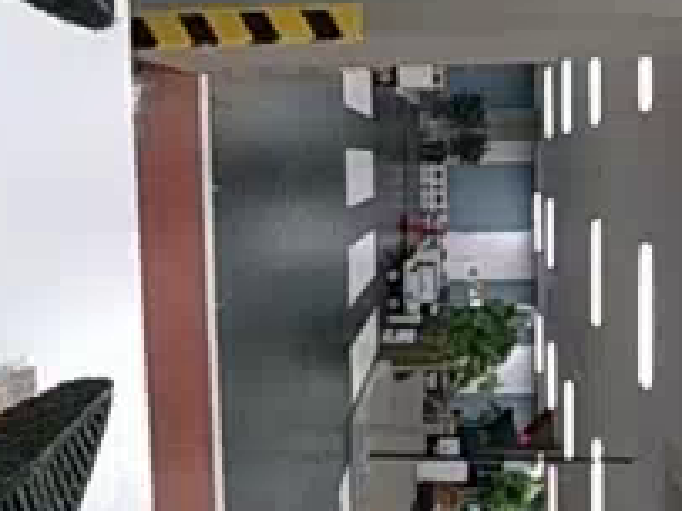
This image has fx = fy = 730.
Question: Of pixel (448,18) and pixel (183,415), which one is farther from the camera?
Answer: Pixel (183,415), I'd say.

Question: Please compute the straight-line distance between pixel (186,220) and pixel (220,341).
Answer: 0.67 m

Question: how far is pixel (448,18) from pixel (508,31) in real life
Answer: Best guess: 0.20 m.

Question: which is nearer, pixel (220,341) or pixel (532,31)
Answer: The nearer one is pixel (532,31).

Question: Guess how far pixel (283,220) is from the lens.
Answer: About 4.52 m from the camera.

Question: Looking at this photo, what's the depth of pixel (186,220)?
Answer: Estimated at 2.98 m.

